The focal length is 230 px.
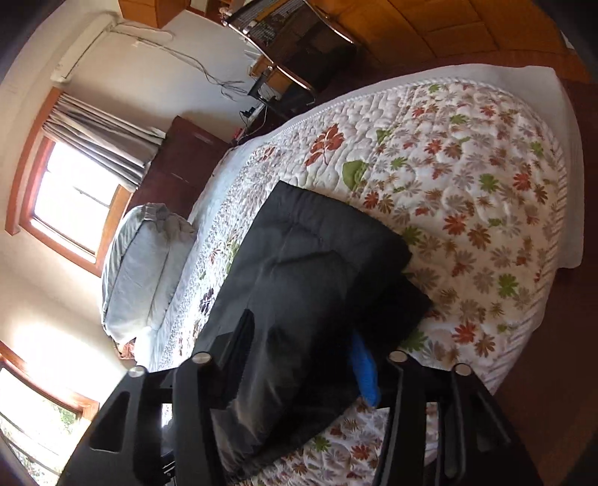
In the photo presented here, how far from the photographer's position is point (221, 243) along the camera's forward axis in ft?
1.77

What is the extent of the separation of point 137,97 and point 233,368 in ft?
8.00

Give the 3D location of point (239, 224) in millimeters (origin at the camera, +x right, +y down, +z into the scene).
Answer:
(-126, -65, 470)

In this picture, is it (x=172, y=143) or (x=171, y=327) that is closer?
(x=171, y=327)

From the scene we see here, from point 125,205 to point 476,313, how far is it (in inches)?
92.58

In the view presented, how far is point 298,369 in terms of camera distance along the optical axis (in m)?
0.11

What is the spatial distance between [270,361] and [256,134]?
5.899 ft

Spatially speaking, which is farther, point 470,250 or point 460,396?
point 470,250

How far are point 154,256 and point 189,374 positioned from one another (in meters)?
1.08

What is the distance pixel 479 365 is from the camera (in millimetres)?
84

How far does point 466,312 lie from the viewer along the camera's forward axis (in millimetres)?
98

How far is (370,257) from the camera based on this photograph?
4.13 inches

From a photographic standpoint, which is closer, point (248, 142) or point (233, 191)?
point (233, 191)

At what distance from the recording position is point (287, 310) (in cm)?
13.5

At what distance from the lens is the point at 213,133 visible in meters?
1.75

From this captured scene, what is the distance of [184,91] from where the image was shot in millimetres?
1521

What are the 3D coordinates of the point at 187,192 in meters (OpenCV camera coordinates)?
(-0.955, -0.534, 1.758)

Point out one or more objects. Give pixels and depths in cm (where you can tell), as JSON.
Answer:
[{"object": "gathered curtain", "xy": [101, 134]}, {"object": "bed", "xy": [486, 123]}, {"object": "window", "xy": [71, 198]}, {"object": "grey pillow", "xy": [142, 269], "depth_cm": 91.9}]
